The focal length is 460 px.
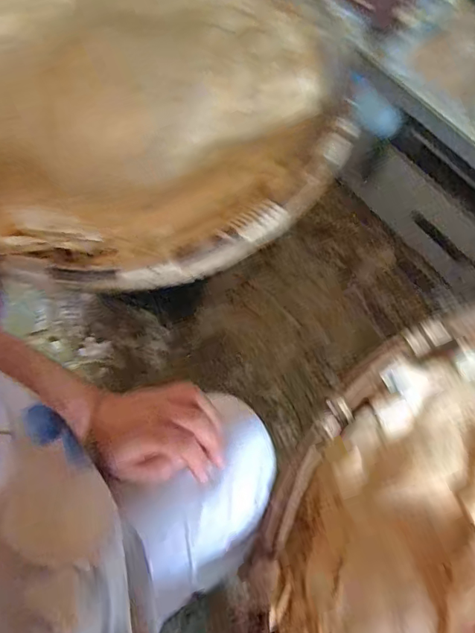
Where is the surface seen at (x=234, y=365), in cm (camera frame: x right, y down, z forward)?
(-0.9, 8.8, 95.5)

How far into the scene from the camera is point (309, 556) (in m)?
0.519

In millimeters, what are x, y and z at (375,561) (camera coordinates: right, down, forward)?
(135, 237, 511)

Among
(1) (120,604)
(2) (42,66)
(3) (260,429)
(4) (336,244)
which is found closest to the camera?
(1) (120,604)

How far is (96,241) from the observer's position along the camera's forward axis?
20.75 inches

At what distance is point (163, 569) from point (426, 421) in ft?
1.030

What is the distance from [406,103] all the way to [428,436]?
523 mm

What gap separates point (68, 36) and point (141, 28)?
113mm

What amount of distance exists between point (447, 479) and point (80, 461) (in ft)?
1.243

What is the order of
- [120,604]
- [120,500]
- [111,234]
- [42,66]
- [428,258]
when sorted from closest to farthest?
[120,604], [120,500], [111,234], [42,66], [428,258]

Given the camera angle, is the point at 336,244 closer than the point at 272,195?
No

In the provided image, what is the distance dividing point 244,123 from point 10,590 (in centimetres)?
56.7

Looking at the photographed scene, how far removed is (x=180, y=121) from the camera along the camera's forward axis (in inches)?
25.27

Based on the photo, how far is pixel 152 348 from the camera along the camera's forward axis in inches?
37.57

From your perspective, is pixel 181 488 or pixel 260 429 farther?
pixel 260 429

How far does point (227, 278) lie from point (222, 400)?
20.61 inches

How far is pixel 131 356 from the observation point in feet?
3.123

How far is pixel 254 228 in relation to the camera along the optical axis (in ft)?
1.731

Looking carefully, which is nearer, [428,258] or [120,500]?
[120,500]

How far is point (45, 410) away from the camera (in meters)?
0.374

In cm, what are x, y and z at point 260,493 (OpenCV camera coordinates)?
(2.0, 16.6, 48.4)

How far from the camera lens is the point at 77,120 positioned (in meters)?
0.674

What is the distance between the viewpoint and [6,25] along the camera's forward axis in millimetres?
616
